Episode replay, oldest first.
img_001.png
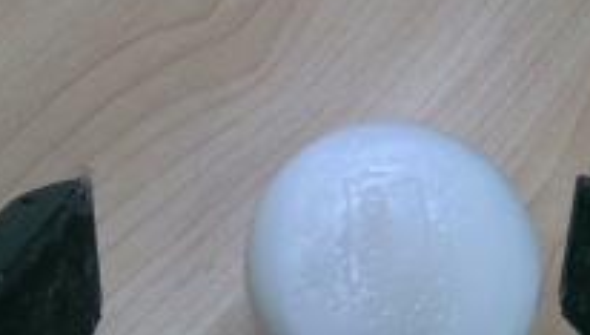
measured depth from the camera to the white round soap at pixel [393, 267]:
5.1 in.
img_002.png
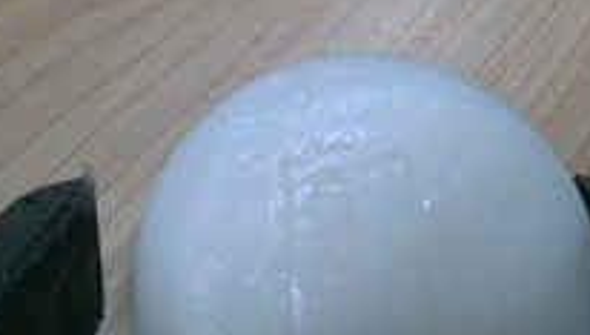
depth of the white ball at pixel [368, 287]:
2.6 in.
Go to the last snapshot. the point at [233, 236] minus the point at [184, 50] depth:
-1.8 in.
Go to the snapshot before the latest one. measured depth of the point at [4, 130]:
7.2 in.
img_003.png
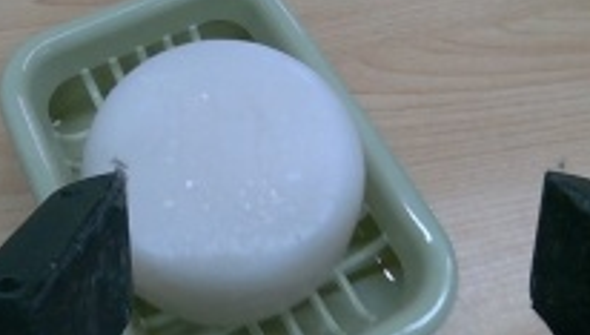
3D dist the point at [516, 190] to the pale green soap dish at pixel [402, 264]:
2.5 in.
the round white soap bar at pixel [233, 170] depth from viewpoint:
5.2 in.
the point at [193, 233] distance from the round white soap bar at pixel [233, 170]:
0.6 in.
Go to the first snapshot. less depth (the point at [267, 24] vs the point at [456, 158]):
The point at [456, 158].
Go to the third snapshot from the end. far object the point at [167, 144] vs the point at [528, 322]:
The point at [167, 144].
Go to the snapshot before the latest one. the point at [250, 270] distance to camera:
3.1 in.
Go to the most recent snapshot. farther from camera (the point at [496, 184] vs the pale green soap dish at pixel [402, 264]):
The point at [496, 184].
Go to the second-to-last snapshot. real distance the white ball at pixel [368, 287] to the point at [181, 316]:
1.0 in.
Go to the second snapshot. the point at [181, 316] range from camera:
3.1 in.
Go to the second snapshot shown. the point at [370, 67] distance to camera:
3.0 in.
